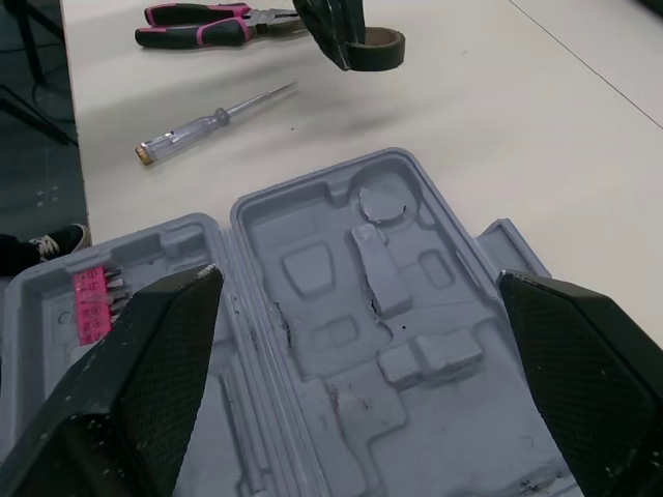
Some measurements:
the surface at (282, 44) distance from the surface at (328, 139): 12.5 cm.
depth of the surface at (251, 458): 17.9 cm.
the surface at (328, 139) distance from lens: 30.1 cm.
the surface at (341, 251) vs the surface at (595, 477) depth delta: 17.3 cm.
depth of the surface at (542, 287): 8.1 cm.
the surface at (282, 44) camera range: 35.9 cm.
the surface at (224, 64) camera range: 35.1 cm.
